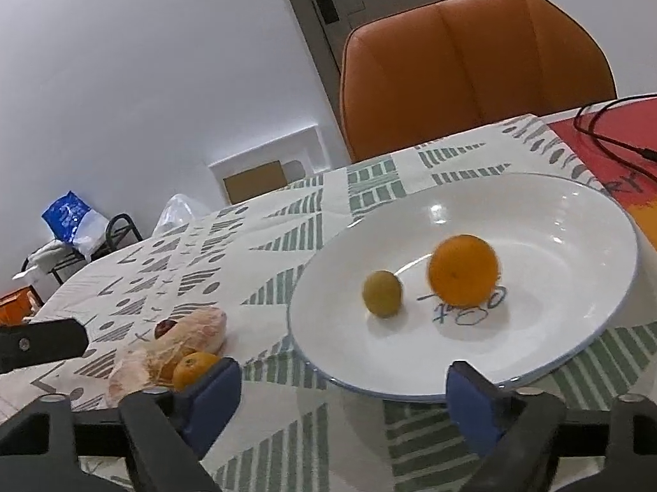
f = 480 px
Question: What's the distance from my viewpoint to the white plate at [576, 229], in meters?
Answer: 0.269 meters

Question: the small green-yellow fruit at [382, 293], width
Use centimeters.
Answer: 2.5 centimeters

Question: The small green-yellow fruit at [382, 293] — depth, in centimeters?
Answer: 28.7 centimeters

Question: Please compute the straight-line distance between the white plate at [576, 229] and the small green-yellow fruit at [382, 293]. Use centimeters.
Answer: 12.8 centimeters

